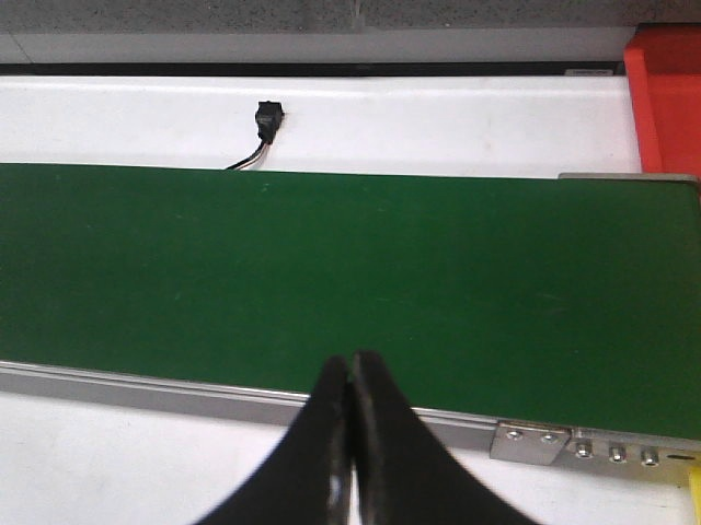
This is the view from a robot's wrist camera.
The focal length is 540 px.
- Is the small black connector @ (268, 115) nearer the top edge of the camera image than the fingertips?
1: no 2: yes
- 2
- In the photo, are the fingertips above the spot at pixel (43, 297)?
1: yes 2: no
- 2
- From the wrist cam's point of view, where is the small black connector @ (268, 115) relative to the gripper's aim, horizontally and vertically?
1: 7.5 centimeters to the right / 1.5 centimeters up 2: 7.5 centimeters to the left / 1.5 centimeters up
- 2
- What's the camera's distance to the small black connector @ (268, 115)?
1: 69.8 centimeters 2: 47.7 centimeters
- 2
